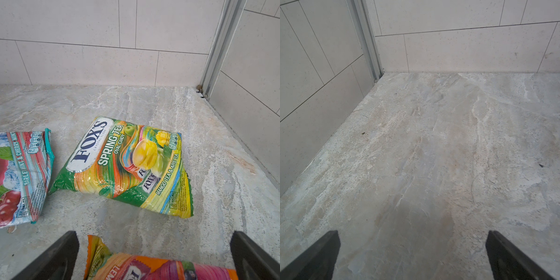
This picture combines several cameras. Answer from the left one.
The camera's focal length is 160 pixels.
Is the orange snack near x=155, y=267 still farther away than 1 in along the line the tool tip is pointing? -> Nope.
